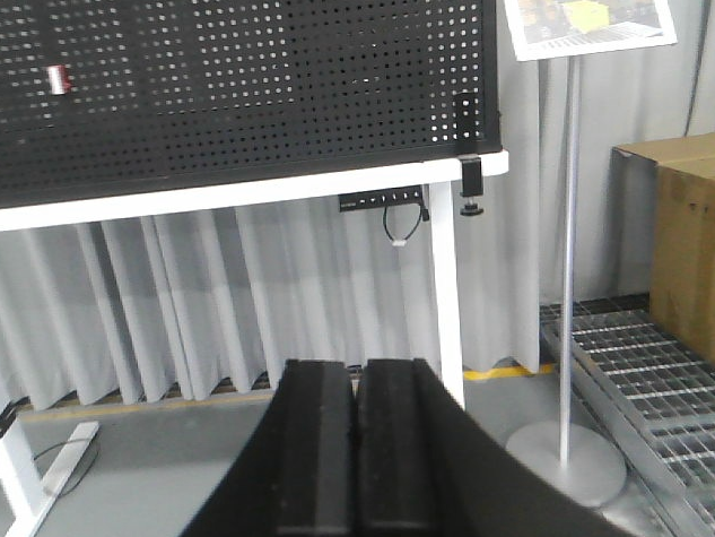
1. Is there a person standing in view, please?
No
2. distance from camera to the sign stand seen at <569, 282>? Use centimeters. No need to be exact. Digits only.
121
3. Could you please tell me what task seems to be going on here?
No clear task; gripper holding nothing visible
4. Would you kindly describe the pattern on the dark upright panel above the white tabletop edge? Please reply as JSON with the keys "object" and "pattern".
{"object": "dark upright panel", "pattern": "grid of small holes"}
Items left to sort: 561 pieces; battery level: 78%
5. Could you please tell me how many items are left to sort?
561 pieces
